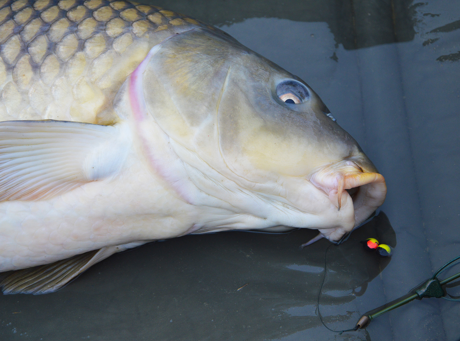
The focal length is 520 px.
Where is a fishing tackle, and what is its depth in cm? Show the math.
Position in the image: (377, 247)
Edges: (361, 241), (391, 253)
Size in the image = sqrt((391 - 361)^2 + (253 - 241)^2) = 32 px
Actual size: about 2.3 cm
Distance = focal length * actual size / size in the image = 520 * 2.3 / 32 = 37.4 cm
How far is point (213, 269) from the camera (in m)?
0.38
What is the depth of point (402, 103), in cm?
44.0
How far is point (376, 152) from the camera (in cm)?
42.3
